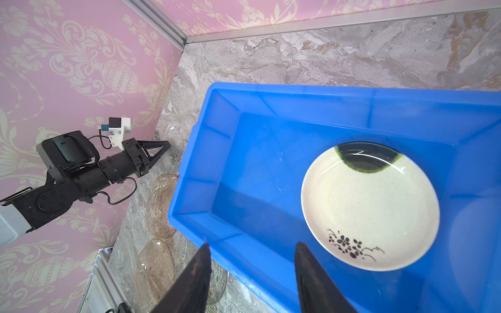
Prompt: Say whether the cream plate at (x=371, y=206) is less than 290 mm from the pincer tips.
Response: Yes.

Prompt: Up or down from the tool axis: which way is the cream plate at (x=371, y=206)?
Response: Down.

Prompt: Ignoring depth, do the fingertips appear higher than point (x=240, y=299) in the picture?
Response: Yes.

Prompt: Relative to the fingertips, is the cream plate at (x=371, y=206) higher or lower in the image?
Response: Higher.

